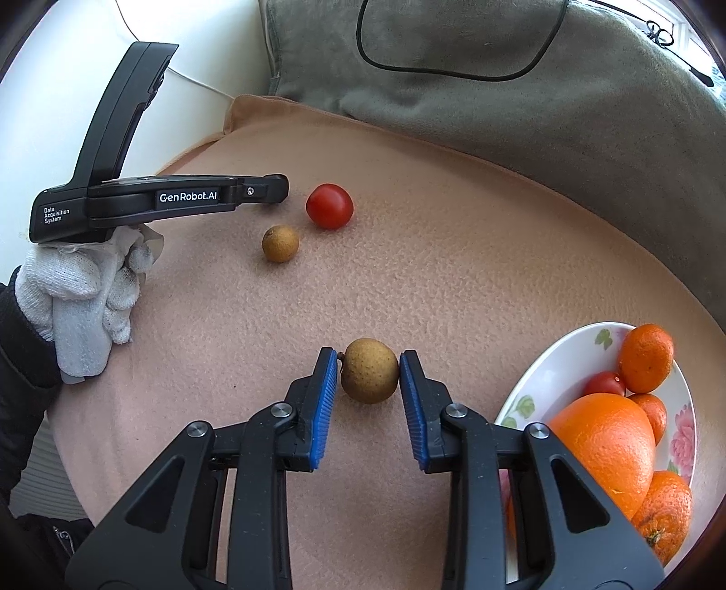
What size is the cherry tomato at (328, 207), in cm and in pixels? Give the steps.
Actual size: about 3.1 cm
Opposite edges: (314, 222), (345, 191)
Apparent size = sqrt((345 - 314)^2 + (222 - 191)^2) = 44 px
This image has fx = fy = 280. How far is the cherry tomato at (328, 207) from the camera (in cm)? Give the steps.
Distance = focal length * actual size / apparent size = 280 * 3.1 / 44 = 19.7 cm
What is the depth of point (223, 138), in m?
0.309
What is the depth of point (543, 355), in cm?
10.8
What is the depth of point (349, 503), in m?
0.100
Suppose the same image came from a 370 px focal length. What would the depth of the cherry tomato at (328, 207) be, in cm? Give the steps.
Distance = focal length * actual size / apparent size = 370 * 3.1 / 44 = 26.1 cm
